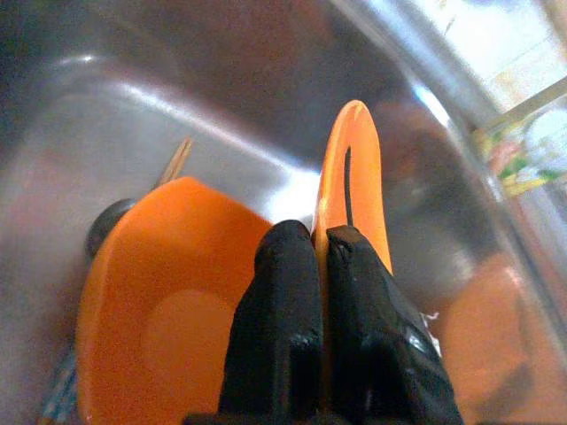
1. Which one is closer to the lens, the point at [539, 270] or the point at [325, 201], in this image? Reply in plain English.
Measured from the camera, the closer of the point at [539, 270] and the point at [325, 201] is the point at [325, 201].
2. For this image, determine the depth of the point at [368, 282]. Reply in plain English.
From where the picture was taken, the point at [368, 282] is about 6.9 cm away.
3. What distance separates the point at [486, 81] from the camera? Reply in plain English.
The distance between the lens and the point at [486, 81] is 39.1 cm.
4. Tell me which of the point at [287, 177] and the point at [410, 56] is more distant from the lens. Reply in plain English.
Seen from the camera, of the point at [287, 177] and the point at [410, 56] the further one is the point at [287, 177].
5. What's the z-distance of the point at [161, 34] from the camera? Reply in plain English.
The point at [161, 34] has a depth from the camera of 22.0 cm.
6. Measure how far the point at [368, 282] and the point at [410, 56] are from each other. Reply in plain English.
The distance separating the point at [368, 282] and the point at [410, 56] is roughly 27.8 cm.
